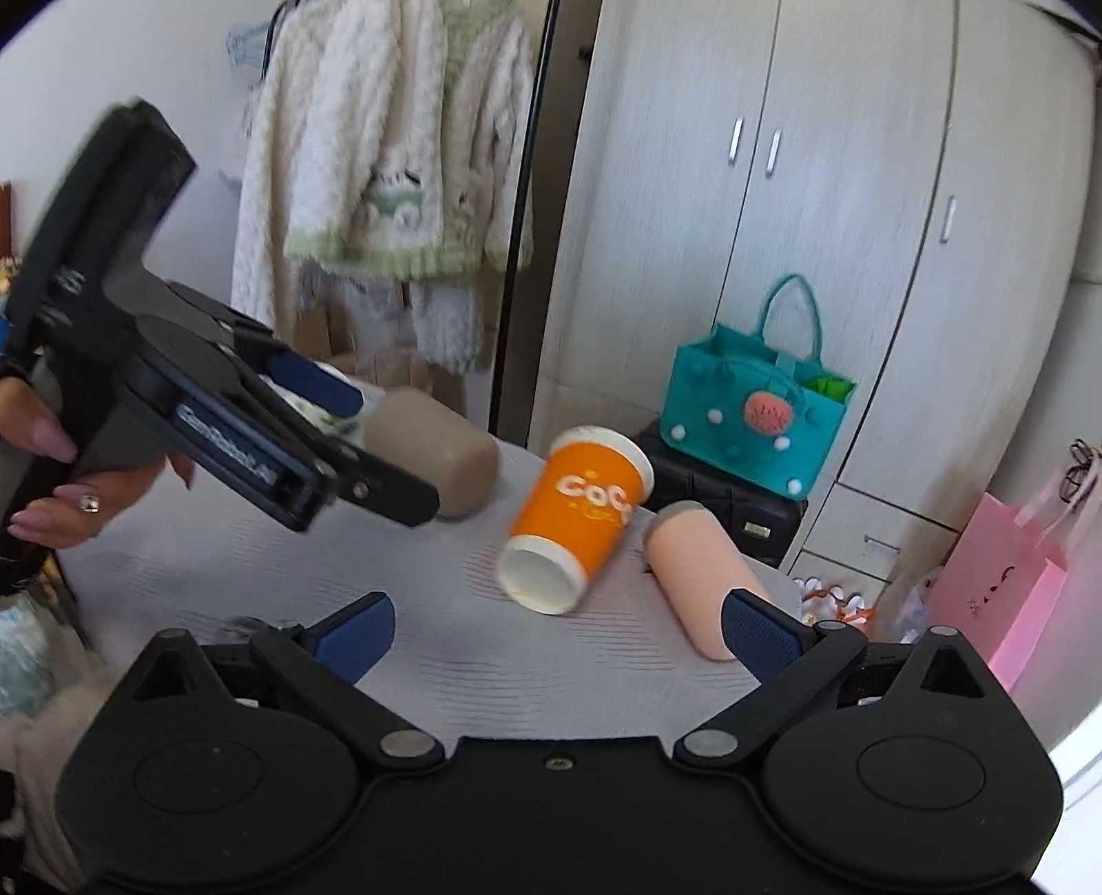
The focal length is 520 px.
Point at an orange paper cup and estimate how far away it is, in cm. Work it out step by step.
Location: (576, 514)
Opposite edges: (531, 493), (614, 547)
Size in the image = sqrt((614 - 531)^2 + (547 - 493)^2) = 99 px
True size ≈ 6.8 cm
Depth = focal length * true size / size in the image = 520 * 6.8 / 99 = 35.7 cm
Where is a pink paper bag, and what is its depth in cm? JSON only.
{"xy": [985, 597], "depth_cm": 58.3}
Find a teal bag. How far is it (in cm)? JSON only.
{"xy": [755, 412], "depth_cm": 75.4}
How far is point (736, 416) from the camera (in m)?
0.79
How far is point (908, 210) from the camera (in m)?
0.66
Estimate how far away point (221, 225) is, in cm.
112.5
